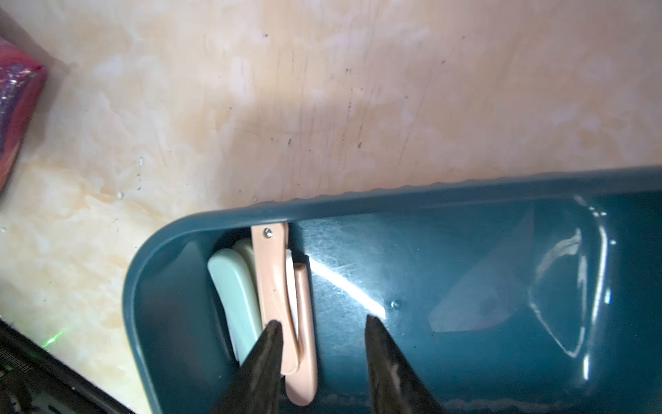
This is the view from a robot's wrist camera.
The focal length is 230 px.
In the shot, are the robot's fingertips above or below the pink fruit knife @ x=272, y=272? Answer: Below
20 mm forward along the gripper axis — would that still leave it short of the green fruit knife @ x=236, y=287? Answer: Yes
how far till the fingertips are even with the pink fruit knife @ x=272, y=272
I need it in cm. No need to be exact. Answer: 4 cm
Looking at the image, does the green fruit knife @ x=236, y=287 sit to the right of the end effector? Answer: No
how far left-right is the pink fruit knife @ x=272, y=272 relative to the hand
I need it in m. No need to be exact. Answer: Left 0.03 m
